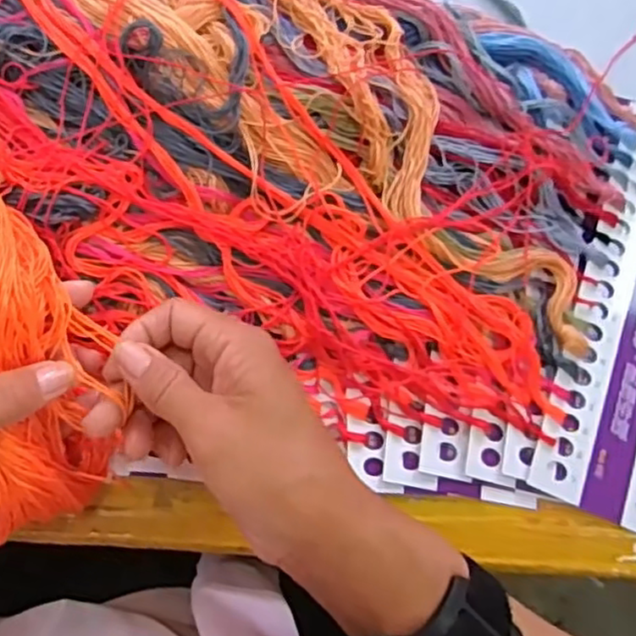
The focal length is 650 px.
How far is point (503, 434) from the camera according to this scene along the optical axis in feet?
1.289

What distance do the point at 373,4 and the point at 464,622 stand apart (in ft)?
1.090

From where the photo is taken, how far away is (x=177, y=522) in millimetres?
354

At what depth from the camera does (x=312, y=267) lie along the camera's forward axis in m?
0.366

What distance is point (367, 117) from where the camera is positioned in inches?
14.74

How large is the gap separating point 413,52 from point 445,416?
0.719ft

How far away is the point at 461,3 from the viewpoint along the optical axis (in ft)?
1.424

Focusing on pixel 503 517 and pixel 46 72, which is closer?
pixel 46 72

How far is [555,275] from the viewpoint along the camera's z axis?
1.330ft

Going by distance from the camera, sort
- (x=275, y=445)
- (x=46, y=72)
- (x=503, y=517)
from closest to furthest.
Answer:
(x=275, y=445), (x=46, y=72), (x=503, y=517)

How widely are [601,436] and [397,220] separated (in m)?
0.162

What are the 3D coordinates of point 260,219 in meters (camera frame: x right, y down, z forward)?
(-0.034, -0.057, 0.368)

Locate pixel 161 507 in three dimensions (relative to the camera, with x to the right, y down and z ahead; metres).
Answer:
(-0.085, 0.100, 0.352)

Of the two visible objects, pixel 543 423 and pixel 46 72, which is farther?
pixel 543 423

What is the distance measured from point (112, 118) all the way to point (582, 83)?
0.292 meters

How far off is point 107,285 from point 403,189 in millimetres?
176

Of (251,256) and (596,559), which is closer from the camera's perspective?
(251,256)

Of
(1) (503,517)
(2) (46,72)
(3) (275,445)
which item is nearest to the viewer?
(3) (275,445)

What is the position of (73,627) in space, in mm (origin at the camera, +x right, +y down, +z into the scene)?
(-141, 175, 374)

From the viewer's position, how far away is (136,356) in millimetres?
289

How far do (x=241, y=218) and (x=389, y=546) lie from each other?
0.186 m

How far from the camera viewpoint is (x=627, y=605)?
108.3 centimetres

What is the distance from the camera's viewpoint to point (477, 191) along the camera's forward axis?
0.399 metres
